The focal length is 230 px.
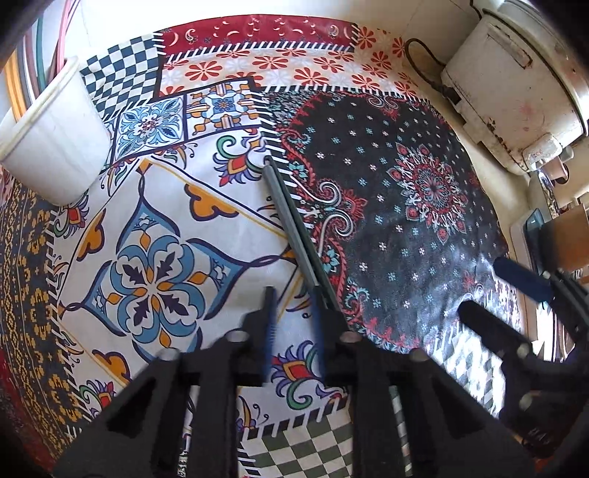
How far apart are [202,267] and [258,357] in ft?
0.238

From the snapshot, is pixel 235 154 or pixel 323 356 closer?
pixel 323 356

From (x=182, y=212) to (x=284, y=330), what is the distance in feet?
0.315

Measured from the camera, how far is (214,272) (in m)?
0.126

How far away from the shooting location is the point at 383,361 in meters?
0.064

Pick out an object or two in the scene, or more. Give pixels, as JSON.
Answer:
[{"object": "white paper cup", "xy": [52, 146]}]

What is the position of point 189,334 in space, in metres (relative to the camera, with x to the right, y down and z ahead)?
(-0.061, 0.056, 0.112)

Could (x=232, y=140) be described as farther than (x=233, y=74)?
No

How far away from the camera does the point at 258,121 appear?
16.3cm

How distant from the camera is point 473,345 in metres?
0.144

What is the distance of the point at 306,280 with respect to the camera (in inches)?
5.27

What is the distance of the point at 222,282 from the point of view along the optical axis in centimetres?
12.5

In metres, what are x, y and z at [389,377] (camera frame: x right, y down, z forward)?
(0.032, 0.048, 0.061)

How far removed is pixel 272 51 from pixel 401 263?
0.273 metres

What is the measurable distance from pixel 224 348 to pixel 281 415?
0.080 meters

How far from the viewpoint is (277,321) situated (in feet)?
0.409

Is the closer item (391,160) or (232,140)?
(232,140)

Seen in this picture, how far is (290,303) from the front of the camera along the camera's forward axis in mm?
129
